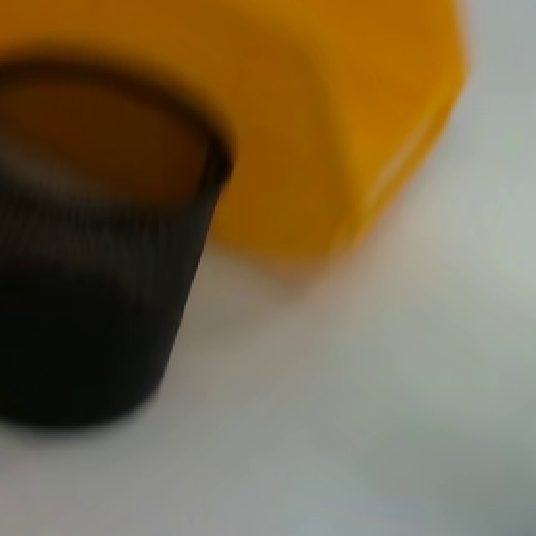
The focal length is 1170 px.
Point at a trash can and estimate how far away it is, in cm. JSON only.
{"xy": [83, 206], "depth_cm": 32.4}
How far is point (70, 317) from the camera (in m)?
0.36
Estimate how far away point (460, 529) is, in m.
0.41
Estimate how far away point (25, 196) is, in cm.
32.4
